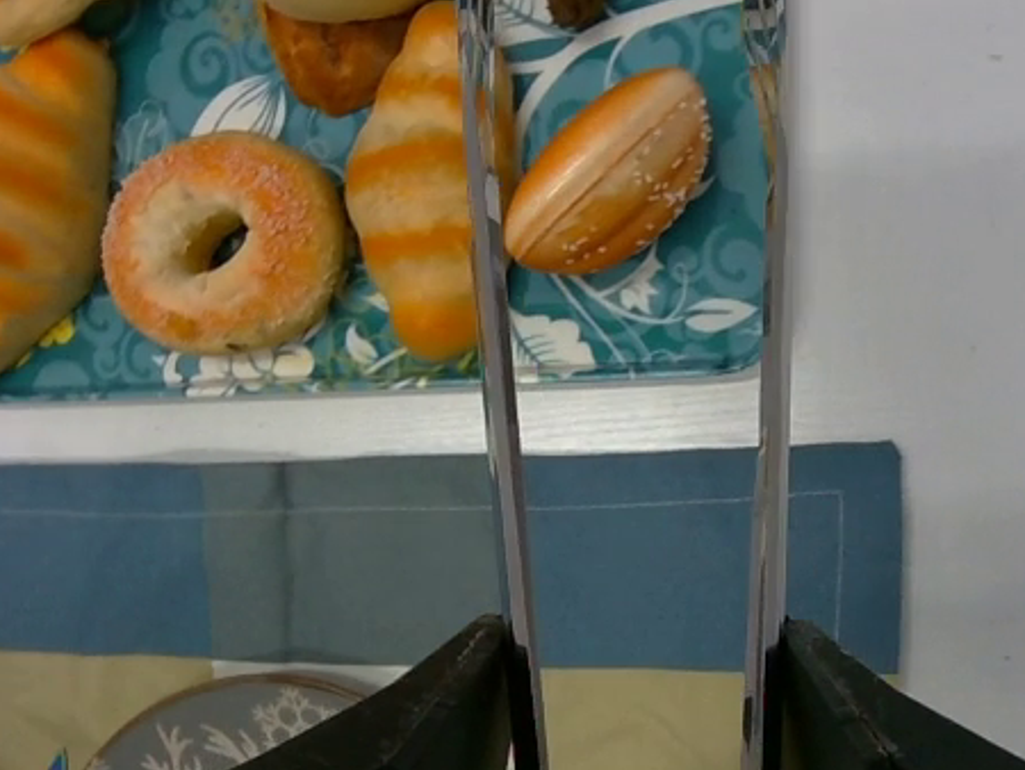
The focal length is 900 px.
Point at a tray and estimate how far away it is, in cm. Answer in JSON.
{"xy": [673, 315], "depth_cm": 33.1}
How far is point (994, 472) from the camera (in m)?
0.312
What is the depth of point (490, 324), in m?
0.325
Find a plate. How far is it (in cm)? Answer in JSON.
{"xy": [217, 725], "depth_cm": 35.5}
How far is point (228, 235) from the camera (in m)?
0.356
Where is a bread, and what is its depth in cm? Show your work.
Position in the image: (14, 167)
Opposite edges: (18, 55), (18, 358)
Span in pixels = 358 - 55 = 303 px
Real span: about 11.9 cm
Depth = focal length * real span / span in pixels = 900 * 11.9 / 303 = 35.3 cm
